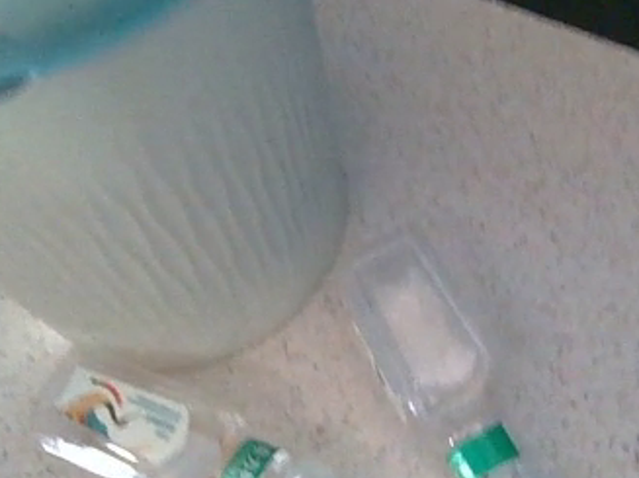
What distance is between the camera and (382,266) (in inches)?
16.07

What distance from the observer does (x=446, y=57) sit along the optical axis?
573 mm

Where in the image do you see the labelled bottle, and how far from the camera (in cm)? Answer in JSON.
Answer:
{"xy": [182, 449], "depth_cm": 37.8}

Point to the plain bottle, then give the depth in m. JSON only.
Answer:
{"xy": [436, 361], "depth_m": 0.379}

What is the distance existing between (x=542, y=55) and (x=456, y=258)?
0.603ft

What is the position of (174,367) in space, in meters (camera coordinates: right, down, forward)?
(-0.087, 0.078, 0.462)

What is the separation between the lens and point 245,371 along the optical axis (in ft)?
1.508

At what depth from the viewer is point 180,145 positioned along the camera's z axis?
31.3 cm

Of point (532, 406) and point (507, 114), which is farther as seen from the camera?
point (507, 114)

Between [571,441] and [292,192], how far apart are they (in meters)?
0.198

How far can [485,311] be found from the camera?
45.1 centimetres

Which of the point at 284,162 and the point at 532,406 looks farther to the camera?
the point at 532,406

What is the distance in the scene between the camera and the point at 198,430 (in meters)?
0.386

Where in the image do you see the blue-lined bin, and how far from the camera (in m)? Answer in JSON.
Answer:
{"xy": [108, 176], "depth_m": 0.306}

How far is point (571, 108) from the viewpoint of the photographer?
0.522 meters

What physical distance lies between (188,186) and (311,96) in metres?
0.089

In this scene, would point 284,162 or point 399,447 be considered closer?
point 284,162

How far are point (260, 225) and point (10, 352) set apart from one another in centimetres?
21.9

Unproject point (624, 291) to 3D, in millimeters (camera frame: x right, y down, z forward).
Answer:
(178, 31, 439)

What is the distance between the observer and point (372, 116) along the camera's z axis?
1.817 feet
